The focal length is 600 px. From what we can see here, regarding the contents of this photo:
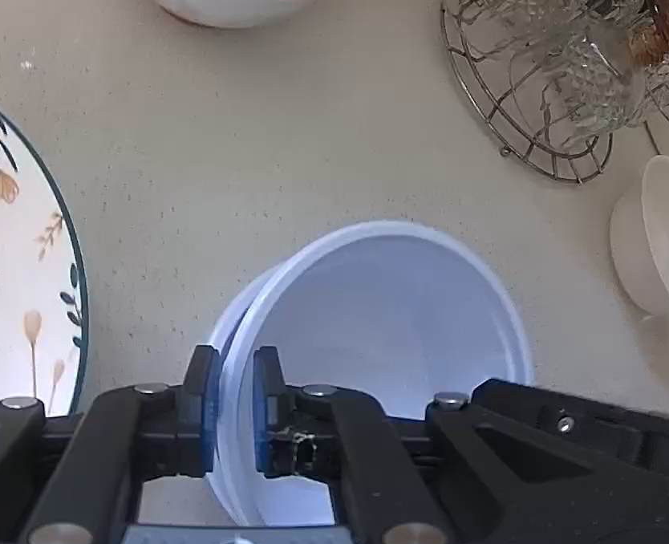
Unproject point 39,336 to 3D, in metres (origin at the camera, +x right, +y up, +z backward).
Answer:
(-0.094, -0.022, -0.177)

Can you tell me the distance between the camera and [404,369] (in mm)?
219

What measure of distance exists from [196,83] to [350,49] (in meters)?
0.097

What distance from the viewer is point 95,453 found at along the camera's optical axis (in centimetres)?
7.7

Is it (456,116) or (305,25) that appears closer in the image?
(305,25)

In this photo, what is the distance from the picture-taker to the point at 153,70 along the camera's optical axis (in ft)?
0.857

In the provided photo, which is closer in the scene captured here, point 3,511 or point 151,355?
point 3,511

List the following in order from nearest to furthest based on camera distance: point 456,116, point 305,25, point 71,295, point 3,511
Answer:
point 3,511, point 71,295, point 305,25, point 456,116

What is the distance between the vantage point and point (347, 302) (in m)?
0.208

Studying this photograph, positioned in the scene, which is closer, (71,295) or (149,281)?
(71,295)

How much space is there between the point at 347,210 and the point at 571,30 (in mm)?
158

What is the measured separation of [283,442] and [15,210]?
13.3cm

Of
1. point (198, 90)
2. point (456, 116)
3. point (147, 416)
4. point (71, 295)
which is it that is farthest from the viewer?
point (456, 116)

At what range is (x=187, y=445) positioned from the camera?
9.6 cm

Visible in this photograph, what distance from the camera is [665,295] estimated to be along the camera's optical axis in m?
0.343

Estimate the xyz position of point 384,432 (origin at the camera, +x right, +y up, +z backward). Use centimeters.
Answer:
(0.8, -2.5, -9.2)

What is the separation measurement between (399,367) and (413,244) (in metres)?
0.050

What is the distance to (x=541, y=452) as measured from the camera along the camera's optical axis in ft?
0.289

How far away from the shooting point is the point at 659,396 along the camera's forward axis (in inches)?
14.99

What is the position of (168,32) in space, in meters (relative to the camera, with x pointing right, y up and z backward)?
(-0.079, 0.117, -0.270)

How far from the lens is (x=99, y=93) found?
9.68 inches

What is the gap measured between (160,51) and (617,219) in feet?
1.009

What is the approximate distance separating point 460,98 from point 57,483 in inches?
13.15
